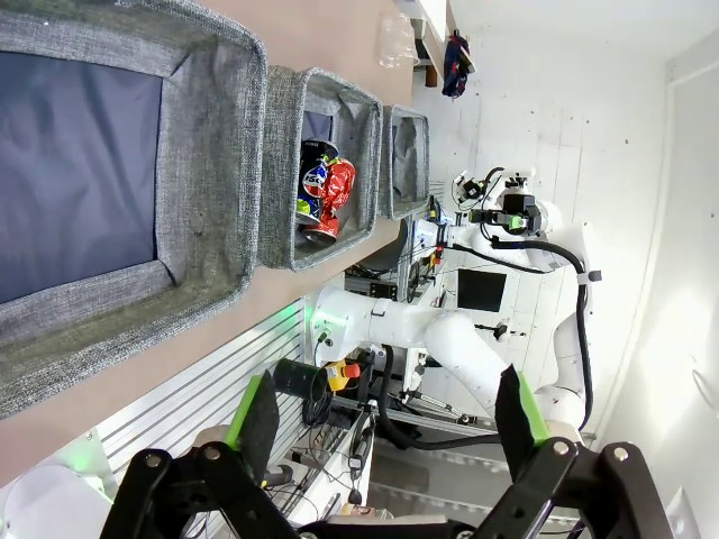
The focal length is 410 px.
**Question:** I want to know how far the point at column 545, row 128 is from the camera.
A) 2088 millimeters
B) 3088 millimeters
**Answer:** B)

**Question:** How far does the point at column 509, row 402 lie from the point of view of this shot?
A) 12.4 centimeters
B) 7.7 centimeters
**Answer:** A)

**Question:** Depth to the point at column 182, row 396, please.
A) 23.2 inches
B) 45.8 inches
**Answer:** A)

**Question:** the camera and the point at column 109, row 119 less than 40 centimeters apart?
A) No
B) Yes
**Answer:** B)

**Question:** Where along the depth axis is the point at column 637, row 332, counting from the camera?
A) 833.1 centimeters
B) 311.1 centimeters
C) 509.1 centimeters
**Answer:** B)

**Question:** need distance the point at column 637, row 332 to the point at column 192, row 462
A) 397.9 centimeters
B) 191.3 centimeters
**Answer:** A)

